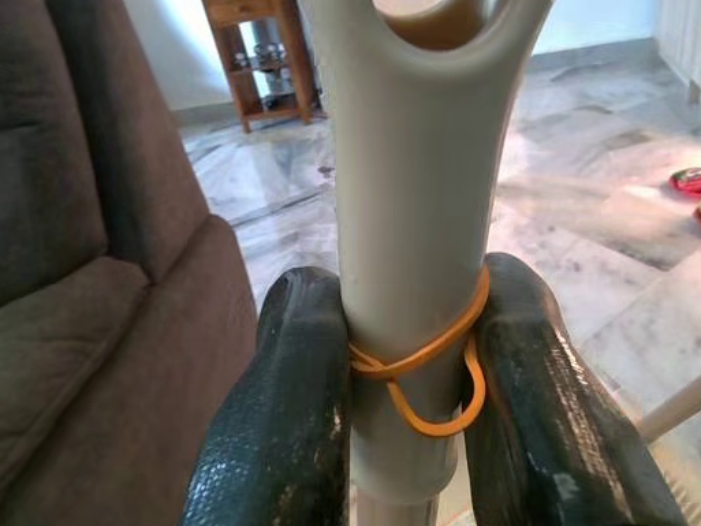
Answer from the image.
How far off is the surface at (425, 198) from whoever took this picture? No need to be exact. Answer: 7cm
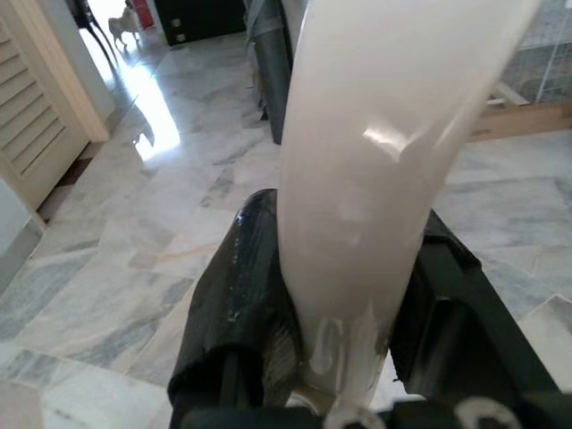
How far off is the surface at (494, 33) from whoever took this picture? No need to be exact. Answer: 7cm
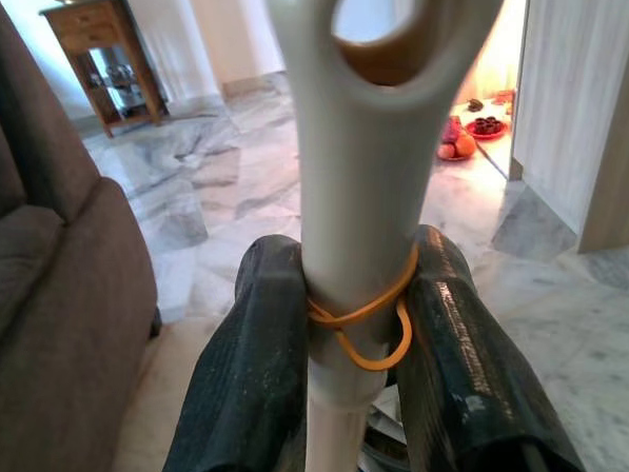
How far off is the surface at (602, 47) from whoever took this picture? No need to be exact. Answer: 91cm
